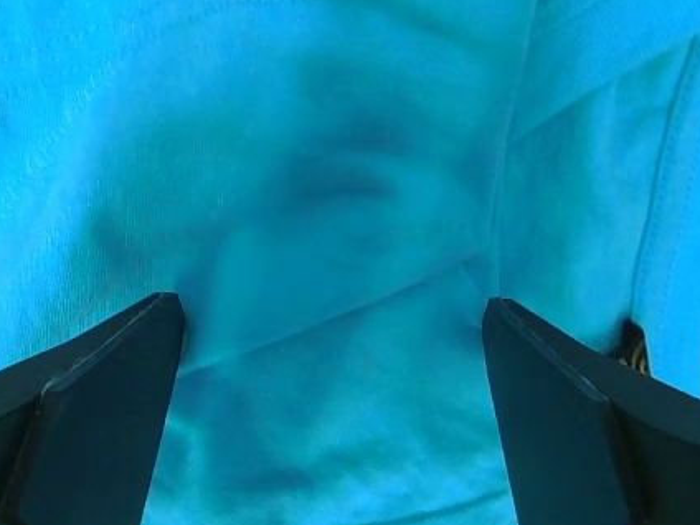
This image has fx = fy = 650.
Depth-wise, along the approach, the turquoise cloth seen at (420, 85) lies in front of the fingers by 3.2 centimeters.
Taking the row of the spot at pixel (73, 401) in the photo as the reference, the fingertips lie above it.
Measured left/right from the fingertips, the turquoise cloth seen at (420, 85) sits 2.0 centimeters right.
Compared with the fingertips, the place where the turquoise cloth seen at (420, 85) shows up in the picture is higher.
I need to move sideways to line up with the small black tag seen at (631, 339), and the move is 7.5 centimeters right.
